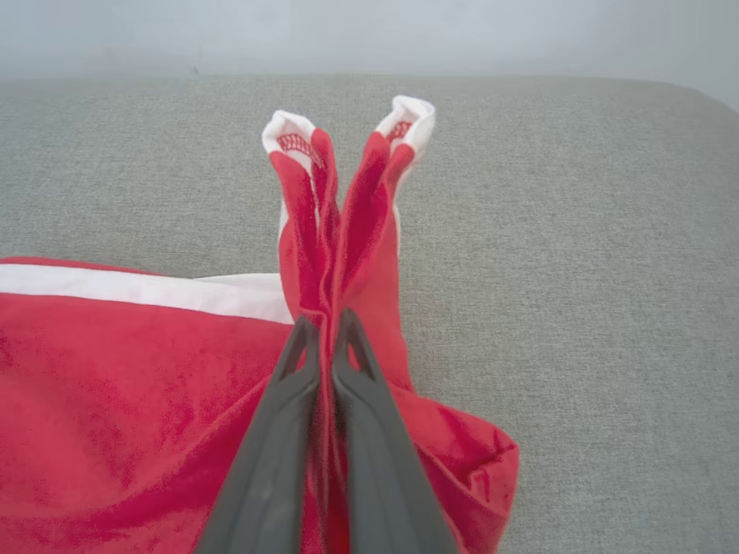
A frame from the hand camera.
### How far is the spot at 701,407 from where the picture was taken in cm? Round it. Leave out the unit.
20

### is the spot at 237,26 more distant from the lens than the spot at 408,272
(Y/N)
Y

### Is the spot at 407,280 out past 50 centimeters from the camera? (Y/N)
N

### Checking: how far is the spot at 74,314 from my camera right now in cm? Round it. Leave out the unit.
17

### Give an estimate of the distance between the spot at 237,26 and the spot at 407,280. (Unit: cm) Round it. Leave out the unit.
36

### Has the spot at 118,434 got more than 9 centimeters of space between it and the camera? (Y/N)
Y

